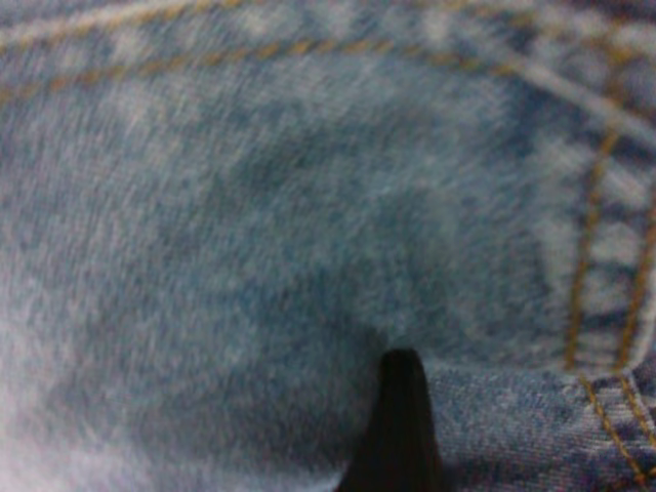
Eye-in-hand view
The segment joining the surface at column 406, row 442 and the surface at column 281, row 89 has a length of 63 mm.
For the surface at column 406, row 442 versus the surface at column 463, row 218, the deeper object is the surface at column 463, row 218.
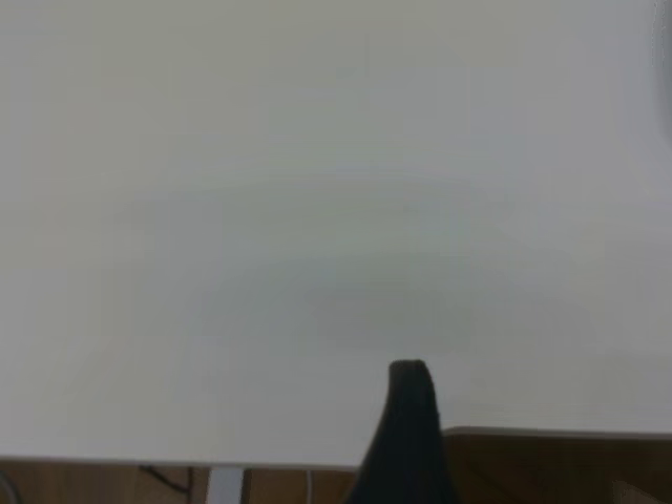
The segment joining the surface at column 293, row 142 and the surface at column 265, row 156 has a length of 21 mm.
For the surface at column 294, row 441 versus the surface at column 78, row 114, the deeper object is the surface at column 78, row 114.
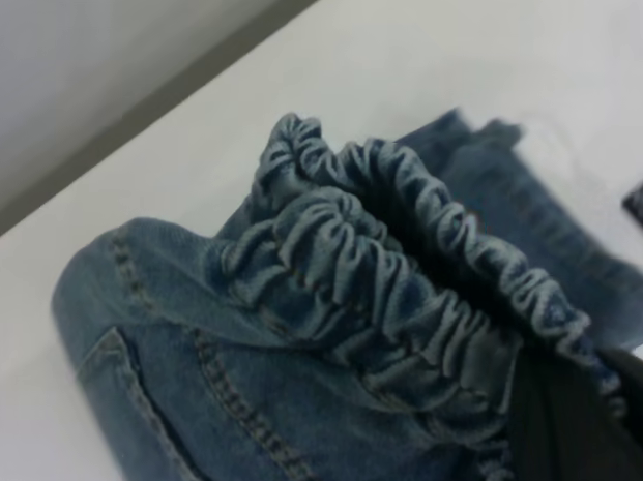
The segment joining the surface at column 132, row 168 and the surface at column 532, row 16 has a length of 363 mm.
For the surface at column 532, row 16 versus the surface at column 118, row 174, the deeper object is the surface at column 532, row 16.
